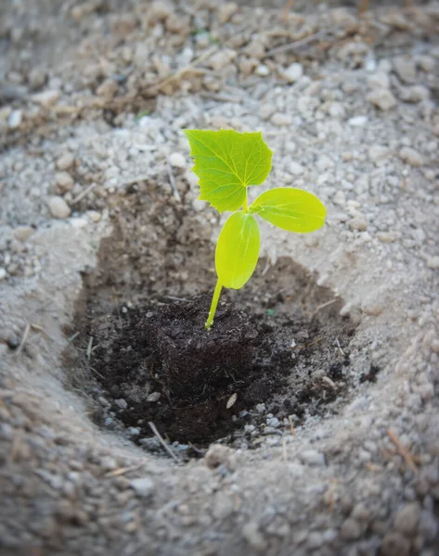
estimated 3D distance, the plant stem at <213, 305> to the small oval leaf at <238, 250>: 5cm
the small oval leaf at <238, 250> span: 4cm
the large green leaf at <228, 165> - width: 4cm
